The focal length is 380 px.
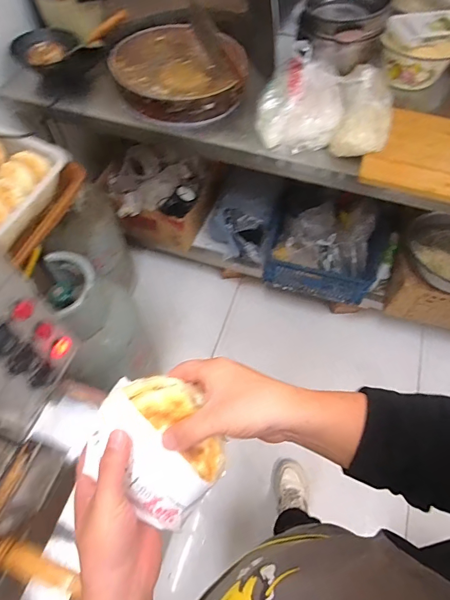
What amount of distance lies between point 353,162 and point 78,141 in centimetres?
90.3

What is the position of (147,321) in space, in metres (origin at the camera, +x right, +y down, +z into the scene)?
(-0.330, 0.093, 1.624)

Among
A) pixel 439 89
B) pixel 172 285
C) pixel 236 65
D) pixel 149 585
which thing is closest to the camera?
pixel 149 585

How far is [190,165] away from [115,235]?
37.7cm

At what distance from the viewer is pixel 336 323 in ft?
5.327

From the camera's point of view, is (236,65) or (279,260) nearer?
(236,65)

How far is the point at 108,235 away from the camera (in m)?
1.303

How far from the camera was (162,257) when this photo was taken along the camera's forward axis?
1630 millimetres

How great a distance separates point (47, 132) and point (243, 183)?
0.644 meters

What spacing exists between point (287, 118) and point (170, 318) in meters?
0.981

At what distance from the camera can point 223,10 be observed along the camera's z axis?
997 millimetres

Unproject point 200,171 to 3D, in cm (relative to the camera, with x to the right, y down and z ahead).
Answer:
(-8.9, -46.1, 136.3)

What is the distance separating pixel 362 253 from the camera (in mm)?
1428

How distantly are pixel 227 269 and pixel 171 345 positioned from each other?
1.385ft

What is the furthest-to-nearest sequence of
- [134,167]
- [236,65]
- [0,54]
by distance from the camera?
[134,167], [0,54], [236,65]

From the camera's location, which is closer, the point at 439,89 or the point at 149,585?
the point at 149,585

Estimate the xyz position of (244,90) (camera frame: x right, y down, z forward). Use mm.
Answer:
(49, -529, 957)

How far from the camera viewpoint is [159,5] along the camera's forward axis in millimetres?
1026

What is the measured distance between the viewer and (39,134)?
115.7 cm

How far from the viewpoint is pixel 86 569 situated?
0.302 m

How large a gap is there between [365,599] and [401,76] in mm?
1392

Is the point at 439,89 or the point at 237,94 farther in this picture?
the point at 439,89

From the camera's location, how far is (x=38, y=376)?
604 millimetres
